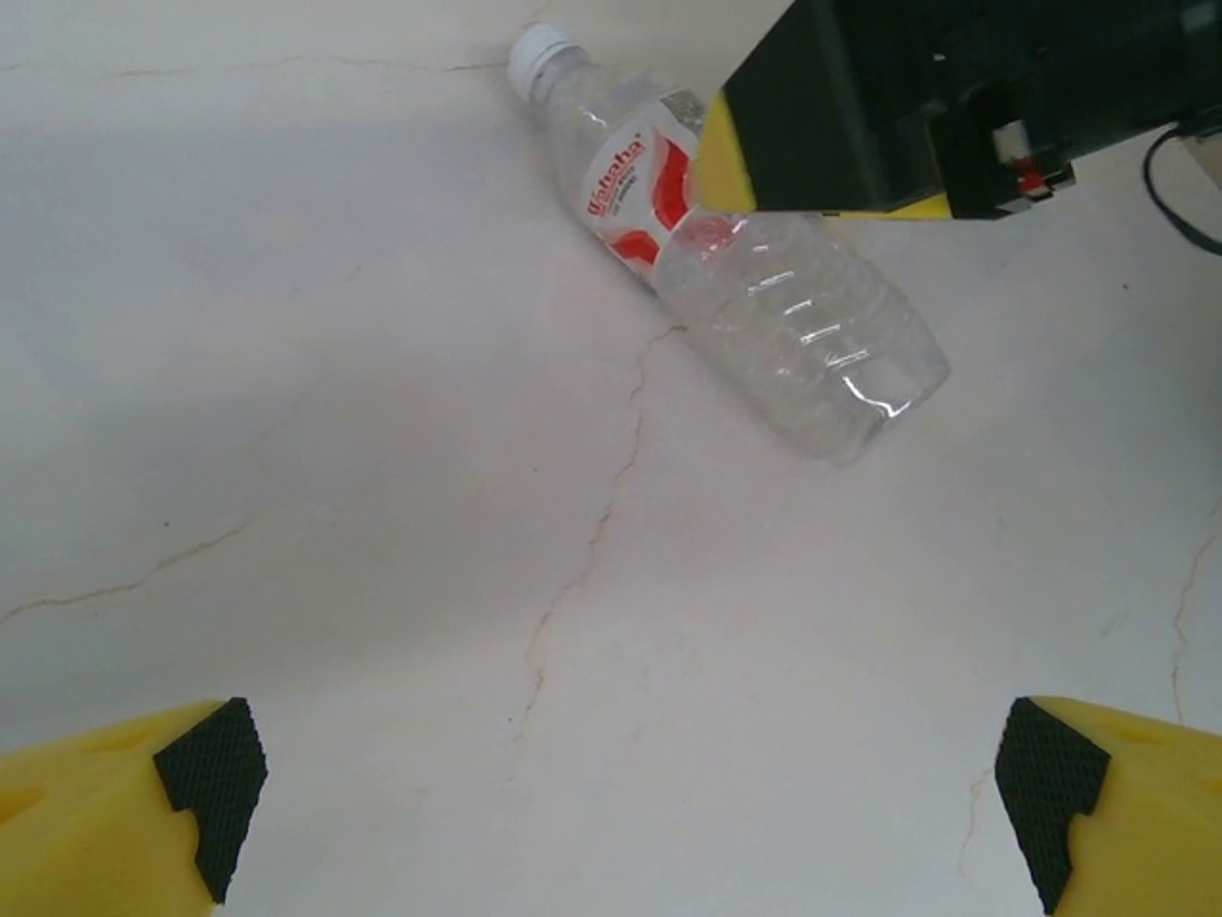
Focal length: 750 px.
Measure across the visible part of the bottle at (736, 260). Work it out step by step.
Physical span ~ 24.0 cm
Edge pixels: (518, 42), (896, 420)
Span in the image = sqrt((896 - 518)**2 + (420 - 42)**2) = 535 px
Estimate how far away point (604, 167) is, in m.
0.308
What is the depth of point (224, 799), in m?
0.088
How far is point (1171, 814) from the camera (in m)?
0.065
